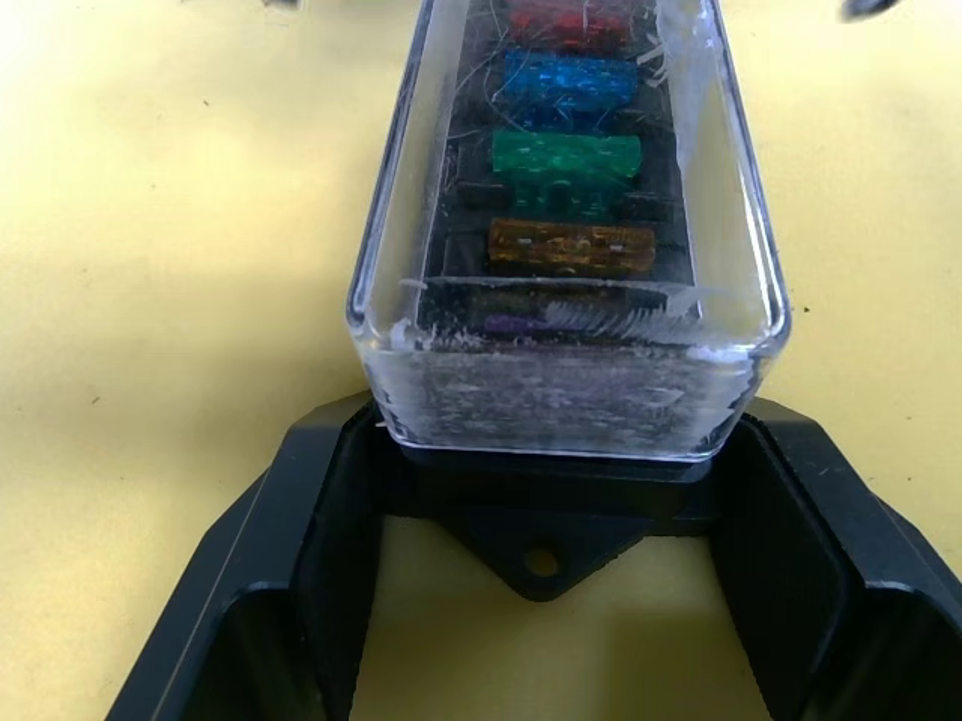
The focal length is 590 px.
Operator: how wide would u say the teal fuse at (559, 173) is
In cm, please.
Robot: 1.8
